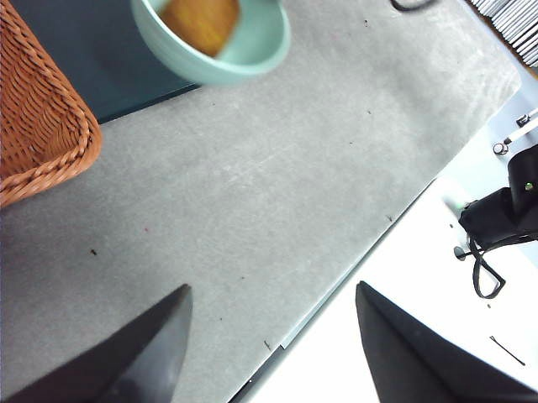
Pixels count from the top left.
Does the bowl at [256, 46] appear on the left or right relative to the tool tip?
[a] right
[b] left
[b]
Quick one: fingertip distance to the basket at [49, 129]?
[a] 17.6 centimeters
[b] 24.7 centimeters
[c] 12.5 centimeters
[b]
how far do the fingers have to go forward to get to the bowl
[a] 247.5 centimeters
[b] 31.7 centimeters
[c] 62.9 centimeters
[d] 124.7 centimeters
[b]
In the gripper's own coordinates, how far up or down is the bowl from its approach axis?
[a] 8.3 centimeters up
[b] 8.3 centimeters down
[a]
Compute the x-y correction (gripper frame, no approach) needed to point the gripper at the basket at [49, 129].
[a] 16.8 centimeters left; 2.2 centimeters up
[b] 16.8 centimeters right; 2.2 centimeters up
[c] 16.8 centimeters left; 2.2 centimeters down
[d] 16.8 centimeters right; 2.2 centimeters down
[a]
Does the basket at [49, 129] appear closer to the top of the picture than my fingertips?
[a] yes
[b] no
[a]
